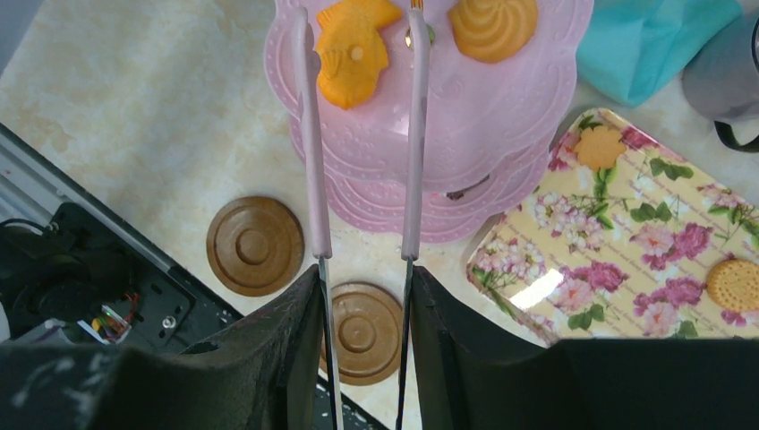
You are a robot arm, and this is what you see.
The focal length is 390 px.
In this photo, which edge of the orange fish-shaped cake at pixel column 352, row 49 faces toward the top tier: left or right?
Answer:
right
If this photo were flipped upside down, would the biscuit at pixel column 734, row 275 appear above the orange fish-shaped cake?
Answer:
yes
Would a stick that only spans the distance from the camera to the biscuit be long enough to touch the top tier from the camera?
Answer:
yes
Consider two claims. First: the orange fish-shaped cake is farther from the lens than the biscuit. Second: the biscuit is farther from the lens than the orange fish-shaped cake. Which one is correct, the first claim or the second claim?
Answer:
the second claim
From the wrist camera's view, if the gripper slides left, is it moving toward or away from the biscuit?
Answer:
away from
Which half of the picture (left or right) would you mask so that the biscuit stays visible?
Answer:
left
